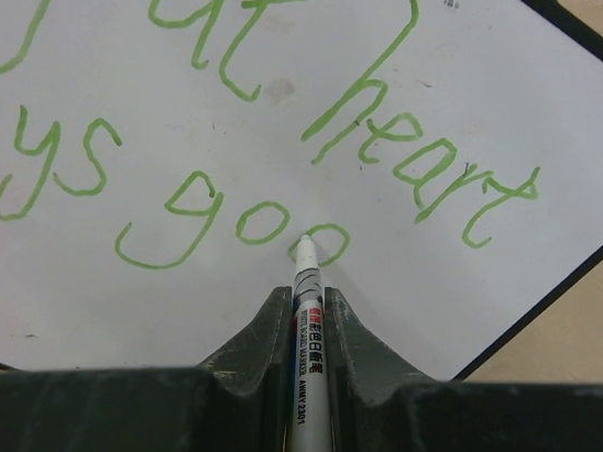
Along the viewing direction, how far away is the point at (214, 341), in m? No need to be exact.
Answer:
0.23m.
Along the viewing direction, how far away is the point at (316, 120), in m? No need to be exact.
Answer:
0.17m.
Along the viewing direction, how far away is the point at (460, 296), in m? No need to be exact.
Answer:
0.21m.
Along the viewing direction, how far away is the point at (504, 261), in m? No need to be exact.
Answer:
0.20m.
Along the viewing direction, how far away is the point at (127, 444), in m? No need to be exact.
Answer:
0.03m.
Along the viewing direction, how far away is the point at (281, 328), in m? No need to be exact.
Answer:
0.10m.
